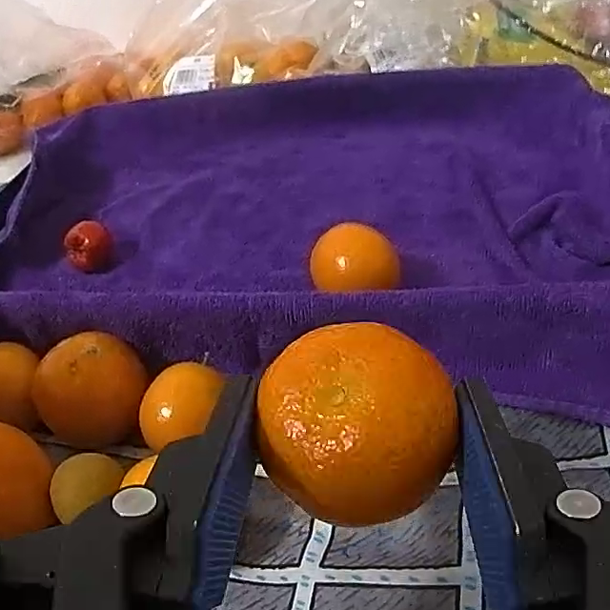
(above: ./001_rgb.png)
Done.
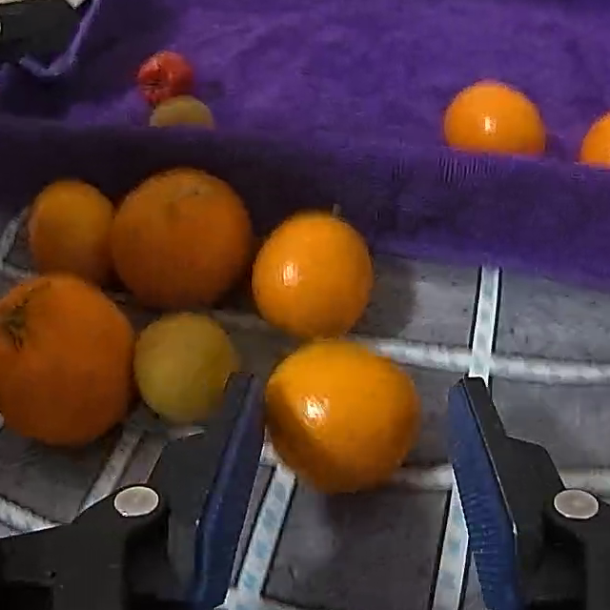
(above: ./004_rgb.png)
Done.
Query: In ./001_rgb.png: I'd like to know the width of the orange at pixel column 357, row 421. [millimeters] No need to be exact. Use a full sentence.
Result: The true width of the orange at pixel column 357, row 421 is 38 mm.
